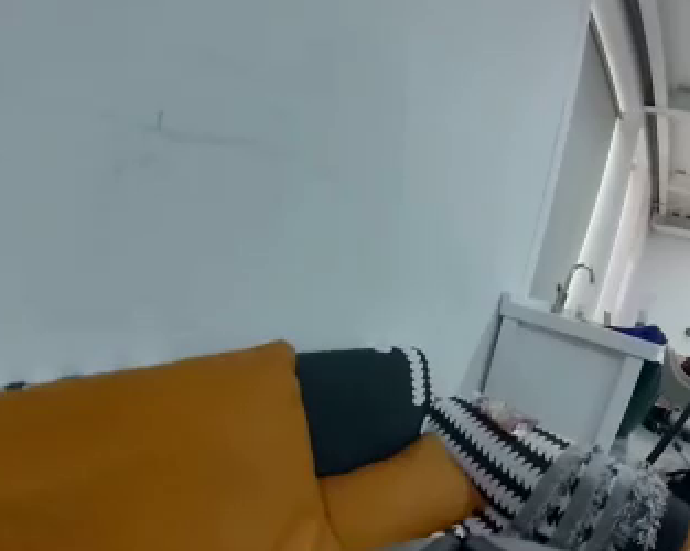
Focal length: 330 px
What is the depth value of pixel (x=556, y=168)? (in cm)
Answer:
112.7 cm.
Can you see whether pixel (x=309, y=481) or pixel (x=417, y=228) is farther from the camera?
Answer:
Pixel (x=417, y=228).
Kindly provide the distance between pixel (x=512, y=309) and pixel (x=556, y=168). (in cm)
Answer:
61.3 cm.
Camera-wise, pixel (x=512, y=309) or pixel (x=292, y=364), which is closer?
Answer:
Pixel (x=292, y=364).
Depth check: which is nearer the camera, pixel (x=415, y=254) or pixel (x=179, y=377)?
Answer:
Pixel (x=179, y=377).
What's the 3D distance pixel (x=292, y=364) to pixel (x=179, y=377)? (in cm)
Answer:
14.4 cm.
